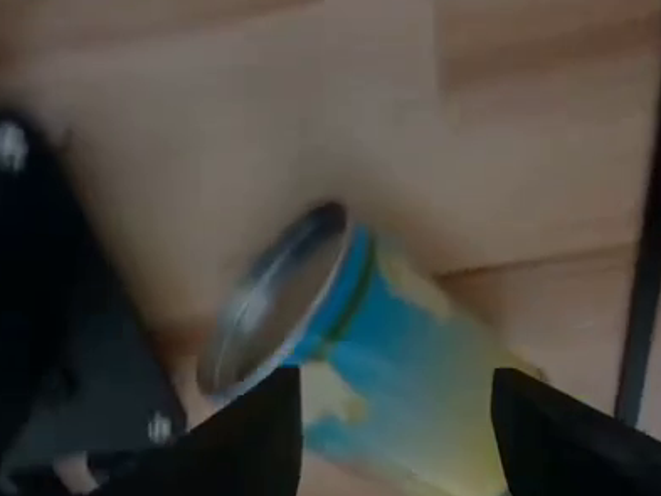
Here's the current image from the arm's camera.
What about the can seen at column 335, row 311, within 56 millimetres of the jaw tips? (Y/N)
Y
